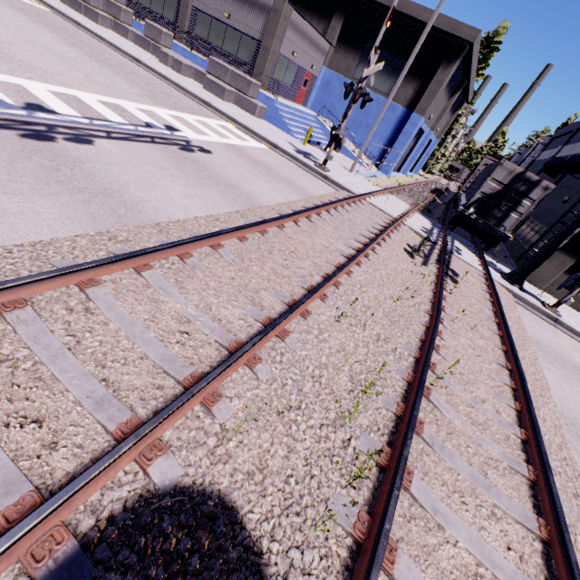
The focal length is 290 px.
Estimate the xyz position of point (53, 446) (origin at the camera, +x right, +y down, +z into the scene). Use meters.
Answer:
(-1.87, 1.24, 2.30)

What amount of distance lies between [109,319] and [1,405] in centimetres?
120

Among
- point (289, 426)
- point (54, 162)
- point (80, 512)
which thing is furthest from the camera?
point (54, 162)

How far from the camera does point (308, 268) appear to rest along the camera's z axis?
21.0ft

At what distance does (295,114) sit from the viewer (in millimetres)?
21422

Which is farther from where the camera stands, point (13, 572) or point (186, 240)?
point (186, 240)

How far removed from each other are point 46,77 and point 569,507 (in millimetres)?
16263

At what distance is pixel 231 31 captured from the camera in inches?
829

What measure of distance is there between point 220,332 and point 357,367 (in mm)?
2301

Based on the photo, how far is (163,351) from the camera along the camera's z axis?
3.33 meters

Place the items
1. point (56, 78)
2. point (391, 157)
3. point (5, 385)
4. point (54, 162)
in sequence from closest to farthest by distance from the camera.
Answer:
point (5, 385)
point (54, 162)
point (56, 78)
point (391, 157)

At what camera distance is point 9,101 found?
6934 mm

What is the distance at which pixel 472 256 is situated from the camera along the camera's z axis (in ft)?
46.6

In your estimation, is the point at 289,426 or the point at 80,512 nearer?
the point at 80,512

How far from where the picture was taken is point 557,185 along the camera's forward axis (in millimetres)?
21031

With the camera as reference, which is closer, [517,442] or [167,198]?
[517,442]

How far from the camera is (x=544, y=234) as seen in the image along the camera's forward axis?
12.7m

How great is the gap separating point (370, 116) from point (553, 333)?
74.5 feet

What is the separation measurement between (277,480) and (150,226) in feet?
15.2

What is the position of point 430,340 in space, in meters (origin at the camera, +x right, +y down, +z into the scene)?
(2.85, 1.02, 5.87)

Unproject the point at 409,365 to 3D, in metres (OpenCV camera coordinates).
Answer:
(2.15, 1.36, 5.23)

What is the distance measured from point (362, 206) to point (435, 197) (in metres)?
18.9

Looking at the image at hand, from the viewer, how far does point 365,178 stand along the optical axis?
2023 centimetres
